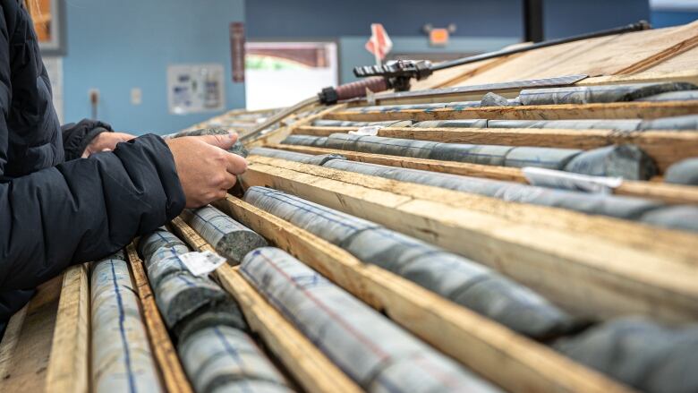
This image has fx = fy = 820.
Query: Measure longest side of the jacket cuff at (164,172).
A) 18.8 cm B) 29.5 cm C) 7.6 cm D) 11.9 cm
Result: D)
